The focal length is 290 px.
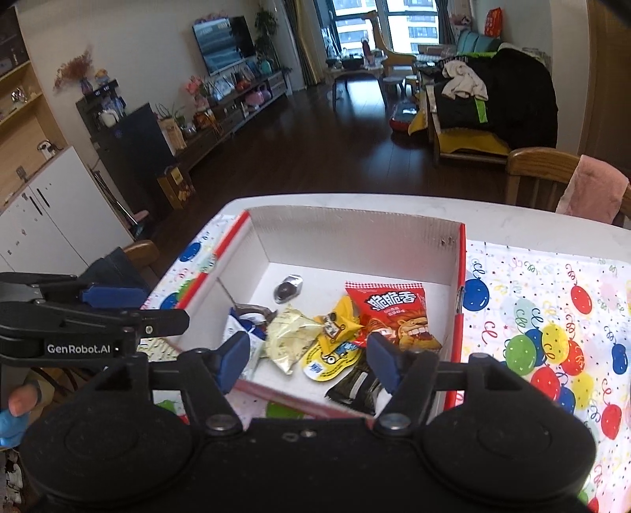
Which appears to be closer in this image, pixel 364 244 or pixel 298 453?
pixel 298 453

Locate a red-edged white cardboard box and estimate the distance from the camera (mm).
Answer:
(355, 241), 367 mm

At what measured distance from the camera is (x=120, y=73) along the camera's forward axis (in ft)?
5.67

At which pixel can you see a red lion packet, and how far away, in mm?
(394, 316), 307 mm

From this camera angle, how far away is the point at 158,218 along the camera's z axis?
2.16m

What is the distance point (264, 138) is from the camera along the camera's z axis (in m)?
2.84

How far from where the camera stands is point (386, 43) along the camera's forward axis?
3.35 m

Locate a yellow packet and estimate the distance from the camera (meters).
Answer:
(335, 328), 0.321 meters

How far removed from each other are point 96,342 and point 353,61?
3.43m

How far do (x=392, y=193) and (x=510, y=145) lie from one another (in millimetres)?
853

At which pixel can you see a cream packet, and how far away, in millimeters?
[292, 336], 323 millimeters

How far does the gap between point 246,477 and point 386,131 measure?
8.886ft

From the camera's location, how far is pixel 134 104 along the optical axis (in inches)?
77.86

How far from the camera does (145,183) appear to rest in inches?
77.78

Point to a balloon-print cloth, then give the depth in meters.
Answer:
[544, 316], 0.287 meters

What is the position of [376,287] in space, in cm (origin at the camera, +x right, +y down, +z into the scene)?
(8.2, 2.3, 35.5)

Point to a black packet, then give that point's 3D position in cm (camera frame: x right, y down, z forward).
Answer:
[359,387], at (5.0, 11.7, 27.3)

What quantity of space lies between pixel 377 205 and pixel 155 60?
2921 millimetres

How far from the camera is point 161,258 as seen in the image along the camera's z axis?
641mm

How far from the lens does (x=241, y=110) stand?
2.99 m

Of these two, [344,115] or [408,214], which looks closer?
[408,214]

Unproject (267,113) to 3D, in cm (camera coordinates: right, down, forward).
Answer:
(-55.9, -204.2, 346.4)

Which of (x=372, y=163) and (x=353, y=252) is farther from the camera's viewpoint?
(x=372, y=163)
